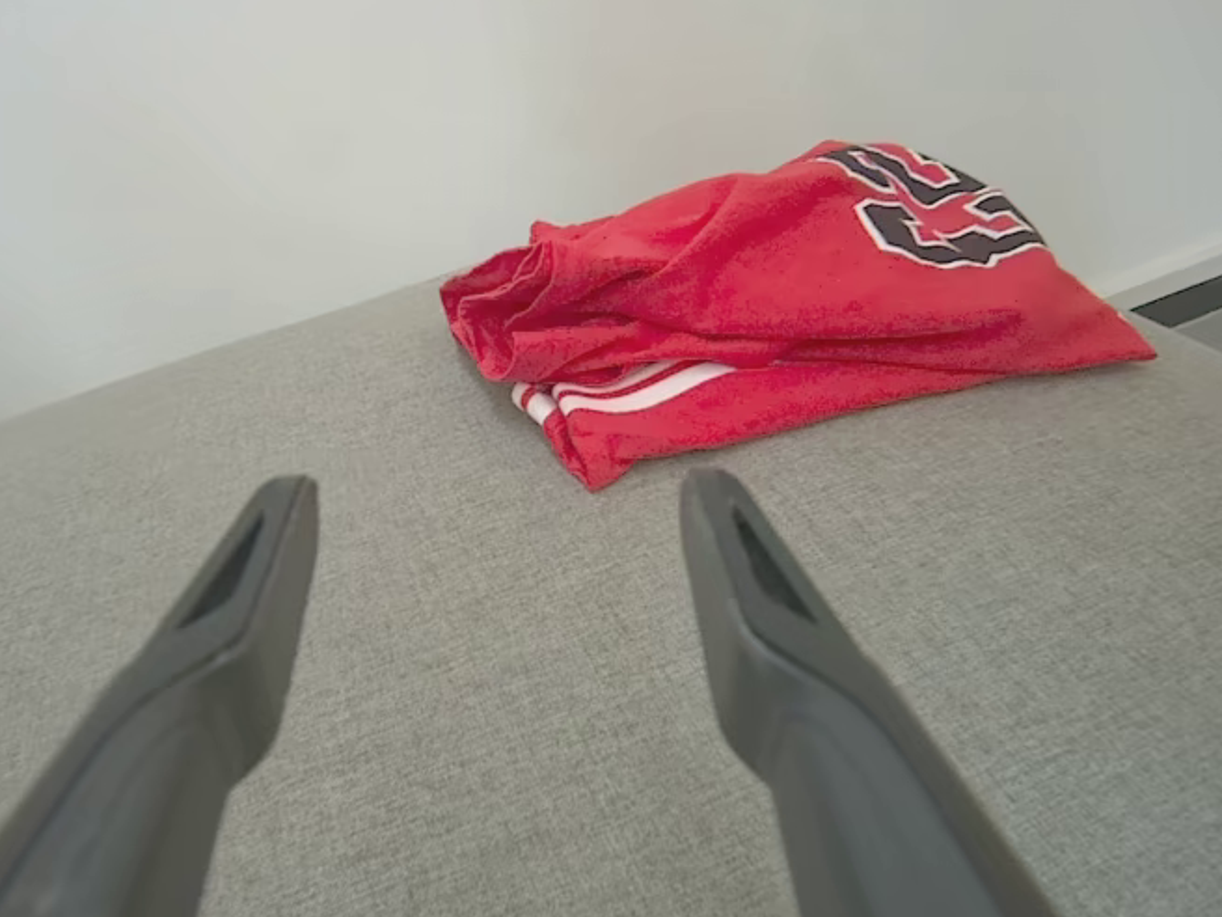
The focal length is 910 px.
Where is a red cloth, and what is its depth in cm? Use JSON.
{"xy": [814, 289], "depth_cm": 29.0}
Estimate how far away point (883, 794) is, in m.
0.07
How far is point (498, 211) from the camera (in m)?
0.64
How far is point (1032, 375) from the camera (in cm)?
29.1
